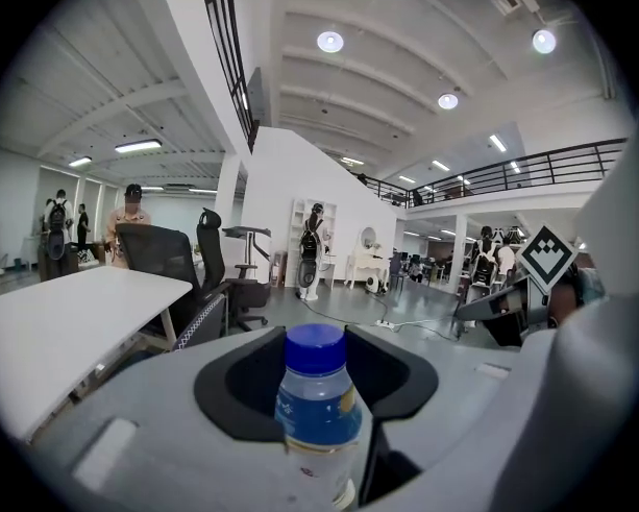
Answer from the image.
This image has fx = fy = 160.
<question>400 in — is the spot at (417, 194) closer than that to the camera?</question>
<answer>Yes</answer>
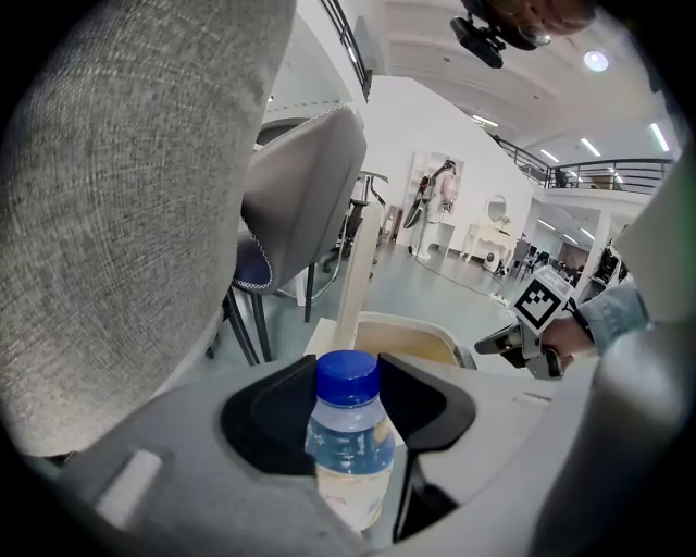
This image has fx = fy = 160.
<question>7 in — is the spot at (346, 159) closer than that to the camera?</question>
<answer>No</answer>
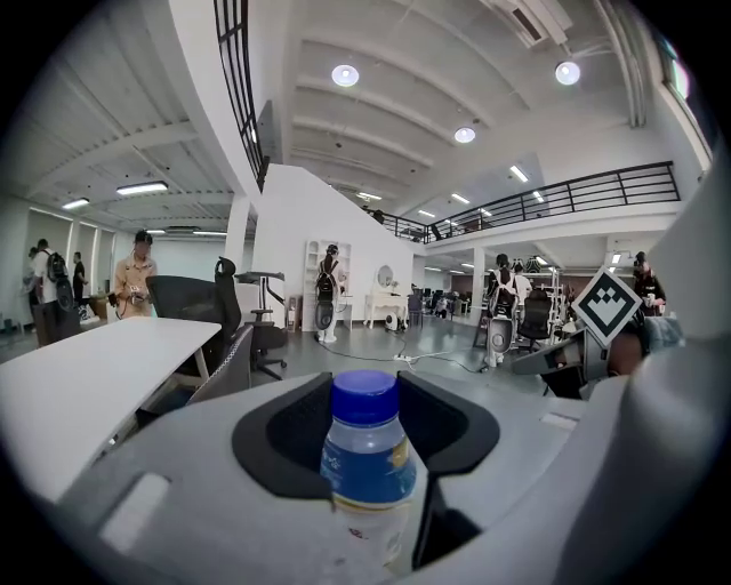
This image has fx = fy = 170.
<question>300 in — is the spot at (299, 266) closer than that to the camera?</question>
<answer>Yes</answer>
